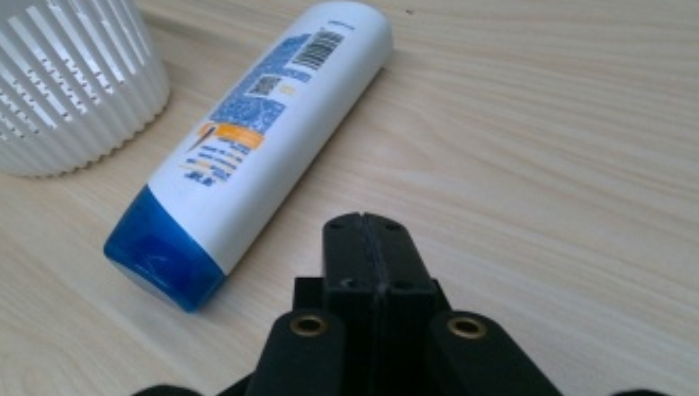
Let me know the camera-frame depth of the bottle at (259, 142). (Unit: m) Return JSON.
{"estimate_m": 0.185}
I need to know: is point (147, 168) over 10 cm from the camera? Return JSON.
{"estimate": true}
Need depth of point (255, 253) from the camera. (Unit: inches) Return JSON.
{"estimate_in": 7.6}
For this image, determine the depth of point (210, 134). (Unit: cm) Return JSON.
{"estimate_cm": 19.2}
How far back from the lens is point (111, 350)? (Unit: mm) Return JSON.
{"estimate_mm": 174}
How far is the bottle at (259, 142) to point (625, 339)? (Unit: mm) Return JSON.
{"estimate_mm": 148}
